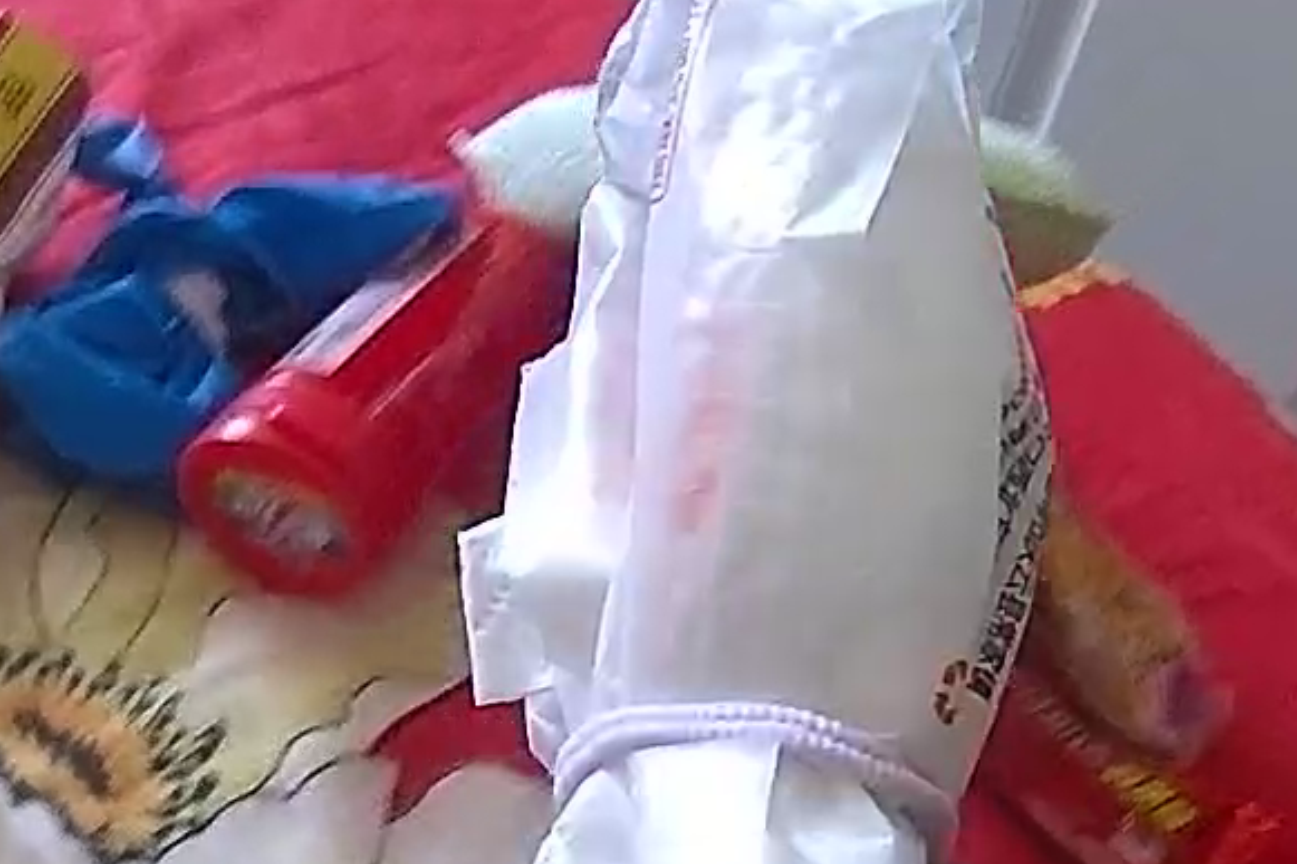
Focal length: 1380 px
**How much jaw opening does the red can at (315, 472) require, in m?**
0.034 m

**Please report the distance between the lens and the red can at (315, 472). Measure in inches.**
7.7 in

